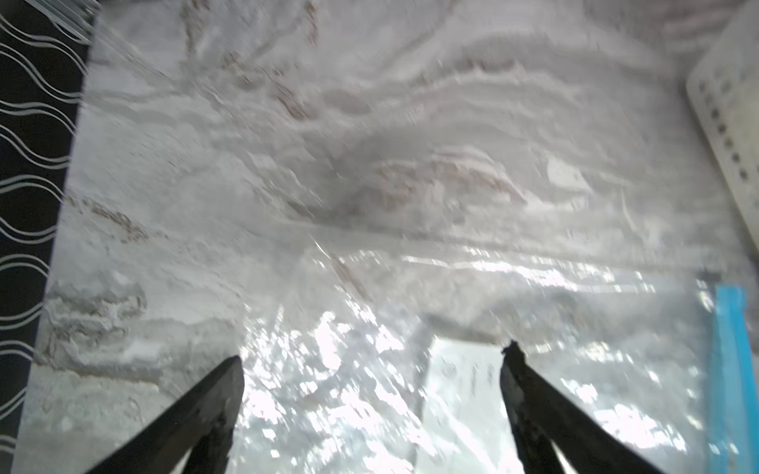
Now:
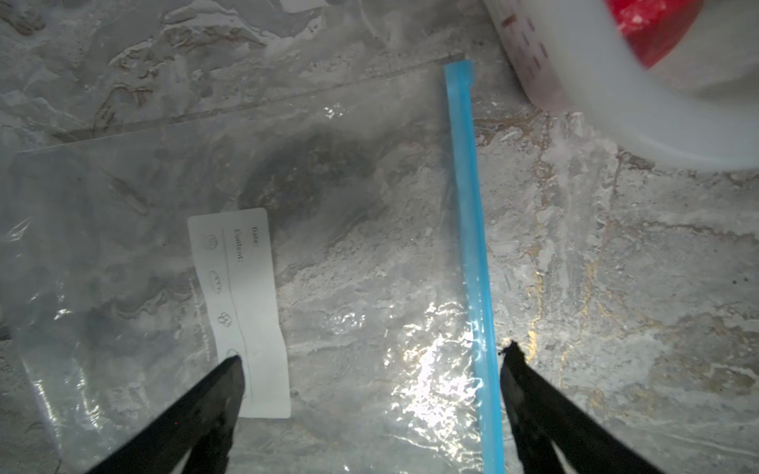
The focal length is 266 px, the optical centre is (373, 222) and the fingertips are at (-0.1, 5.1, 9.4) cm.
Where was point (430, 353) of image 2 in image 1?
out of view
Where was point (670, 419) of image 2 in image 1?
out of view
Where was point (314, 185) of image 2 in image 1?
[552, 340]
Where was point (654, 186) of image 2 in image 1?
out of view
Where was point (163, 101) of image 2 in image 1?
[412, 213]
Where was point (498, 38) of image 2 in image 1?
[755, 270]
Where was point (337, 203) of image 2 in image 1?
[572, 365]
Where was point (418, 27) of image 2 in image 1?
[676, 237]
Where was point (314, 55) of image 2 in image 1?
[572, 226]
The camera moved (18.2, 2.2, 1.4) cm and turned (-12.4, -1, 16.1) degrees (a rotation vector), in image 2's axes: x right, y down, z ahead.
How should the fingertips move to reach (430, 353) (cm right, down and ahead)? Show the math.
In image 1: out of view, so can't triangulate
Depth ≈ 17.6 cm
Right of the camera ≈ 3.8 cm
Down from the camera ≈ 8.2 cm
From the fingertips = (right, down, depth) - fingertips = (3.8, 8.2, 17.6) - (-0.1, 5.1, 9.4) = (3.9, 3.1, 8.2) cm
Between the fingers? no
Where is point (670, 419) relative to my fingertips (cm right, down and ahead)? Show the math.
In image 1: out of view, so can't triangulate
Depth ≈ 15.5 cm
Right of the camera ≈ 17.3 cm
Down from the camera ≈ 10.8 cm
From the fingertips = (right, down, depth) - fingertips = (17.3, 10.8, 15.5) - (-0.1, 5.1, 9.4) = (17.4, 5.7, 6.1) cm
Between the fingers? no
